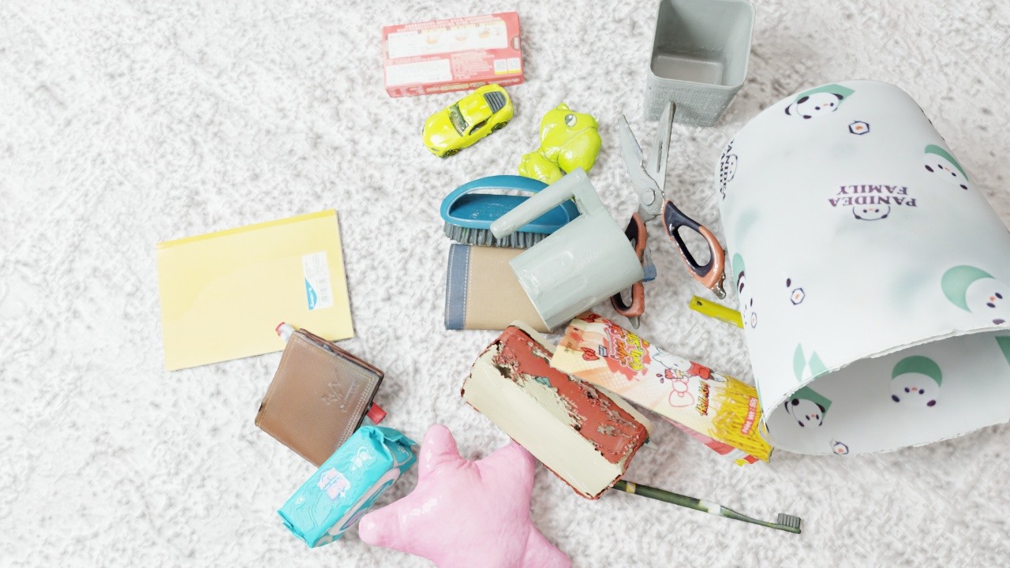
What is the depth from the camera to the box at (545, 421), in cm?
67.7
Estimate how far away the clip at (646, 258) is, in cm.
74.3
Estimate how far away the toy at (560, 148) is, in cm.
76.2
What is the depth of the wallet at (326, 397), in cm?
72.6
